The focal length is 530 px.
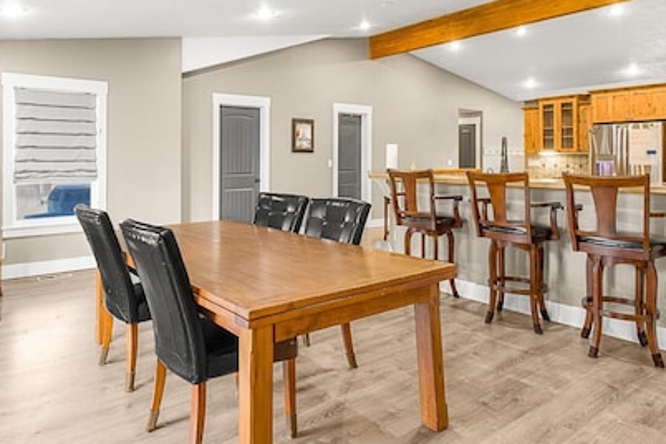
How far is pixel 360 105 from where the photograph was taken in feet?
27.4

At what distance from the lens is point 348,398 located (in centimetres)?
264

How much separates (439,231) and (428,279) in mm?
2138

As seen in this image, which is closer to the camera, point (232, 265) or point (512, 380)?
point (232, 265)

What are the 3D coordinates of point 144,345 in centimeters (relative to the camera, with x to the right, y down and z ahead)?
(-120, 78, 327)

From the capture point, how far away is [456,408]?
8.45 ft

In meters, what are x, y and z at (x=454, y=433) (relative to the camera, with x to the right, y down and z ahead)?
(0.51, 0.90, 2.34)

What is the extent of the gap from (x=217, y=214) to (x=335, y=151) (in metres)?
2.21

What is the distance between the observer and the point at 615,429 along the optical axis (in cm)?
243

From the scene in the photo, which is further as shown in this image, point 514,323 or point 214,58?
point 214,58

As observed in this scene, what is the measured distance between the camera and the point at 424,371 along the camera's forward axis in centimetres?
235

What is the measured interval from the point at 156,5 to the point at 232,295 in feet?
10.7

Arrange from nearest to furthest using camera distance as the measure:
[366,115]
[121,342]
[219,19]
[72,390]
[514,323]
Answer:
[72,390]
[121,342]
[514,323]
[219,19]
[366,115]

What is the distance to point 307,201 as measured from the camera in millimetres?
3558

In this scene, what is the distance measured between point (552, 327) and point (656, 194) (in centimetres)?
109

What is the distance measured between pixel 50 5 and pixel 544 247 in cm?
405

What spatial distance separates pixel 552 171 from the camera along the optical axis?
9.26 meters

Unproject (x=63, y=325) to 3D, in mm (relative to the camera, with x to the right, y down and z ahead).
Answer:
(-1917, 736, 3605)

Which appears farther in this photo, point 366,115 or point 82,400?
point 366,115

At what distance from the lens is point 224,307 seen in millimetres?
1784

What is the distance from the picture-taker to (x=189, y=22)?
491cm

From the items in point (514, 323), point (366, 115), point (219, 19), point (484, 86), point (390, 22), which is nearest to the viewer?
point (514, 323)

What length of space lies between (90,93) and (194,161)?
158cm
